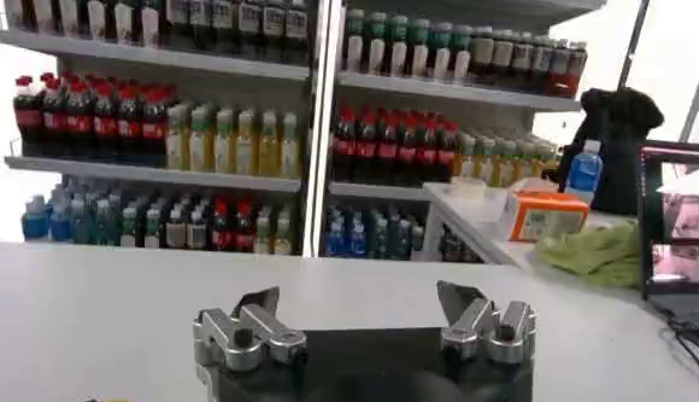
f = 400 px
Input: From the camera's point of view, is pixel (x=83, y=83) more than 800 millimeters away?
1) No 2) Yes
Output: 2
Input: From where the camera sits, does pixel (x=340, y=184) lie nearer than pixel (x=675, y=170)?
1) Yes 2) No
Output: 2
Input: Looking at this photo, what's the depth of pixel (x=154, y=261)?
1) 542 millimeters 2) 874 millimeters
Output: 1
Input: Pixel (x=567, y=318) or pixel (x=692, y=194): which one is nearer the camera?
1) pixel (x=567, y=318) 2) pixel (x=692, y=194)
Output: 1
Input: I'd like the distance from the camera to pixel (x=526, y=12).
1) 1517 millimeters 2) 7097 millimeters 3) 2537 millimeters 4) 4243 millimeters
Output: 1
